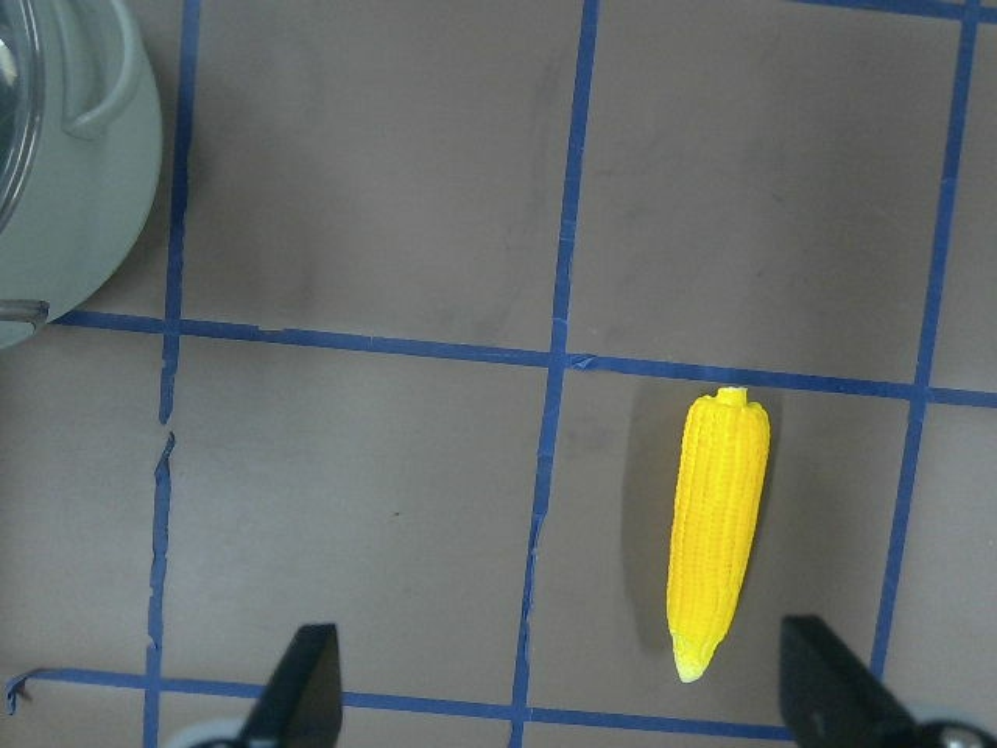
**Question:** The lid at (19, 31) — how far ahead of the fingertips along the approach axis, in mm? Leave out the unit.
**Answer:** 169

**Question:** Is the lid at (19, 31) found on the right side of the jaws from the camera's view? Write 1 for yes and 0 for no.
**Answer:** 0

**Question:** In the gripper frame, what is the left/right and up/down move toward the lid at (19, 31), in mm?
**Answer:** left by 222, up by 190

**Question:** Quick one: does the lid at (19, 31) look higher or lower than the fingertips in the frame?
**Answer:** higher

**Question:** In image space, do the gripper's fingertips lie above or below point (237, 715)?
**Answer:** above

